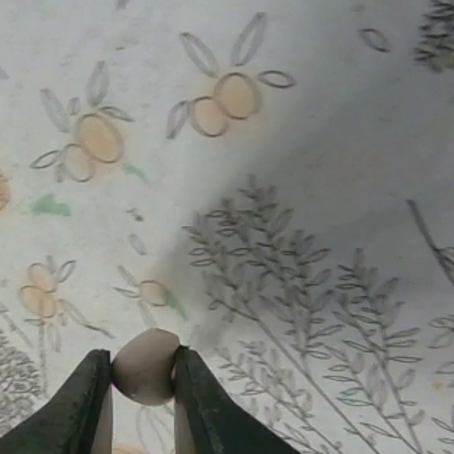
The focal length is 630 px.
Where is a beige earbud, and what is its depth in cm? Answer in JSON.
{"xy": [142, 364], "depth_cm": 14.8}
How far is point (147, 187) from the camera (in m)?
0.151
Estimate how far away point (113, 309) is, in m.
0.178
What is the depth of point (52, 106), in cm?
15.1
